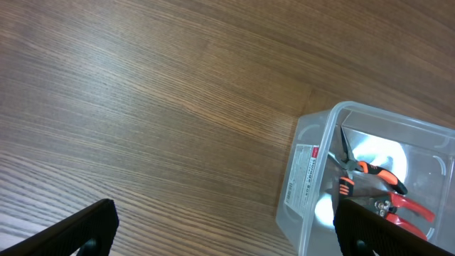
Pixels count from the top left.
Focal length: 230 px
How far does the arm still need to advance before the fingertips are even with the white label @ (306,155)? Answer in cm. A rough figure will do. I'd say 16cm.
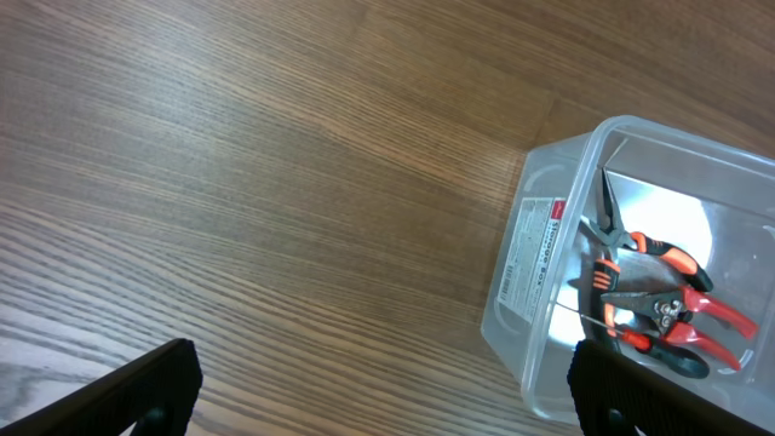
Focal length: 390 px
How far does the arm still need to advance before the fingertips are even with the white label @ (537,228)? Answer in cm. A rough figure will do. I'd say 16cm.
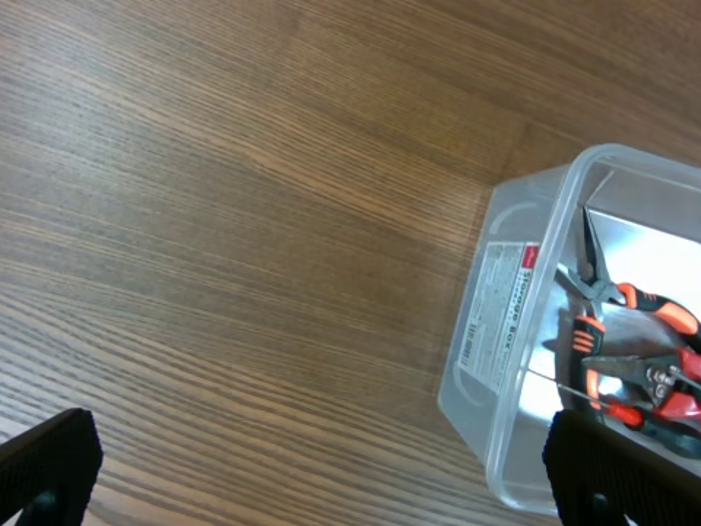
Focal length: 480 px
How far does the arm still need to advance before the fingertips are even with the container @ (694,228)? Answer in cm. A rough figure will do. I'd say 25cm.
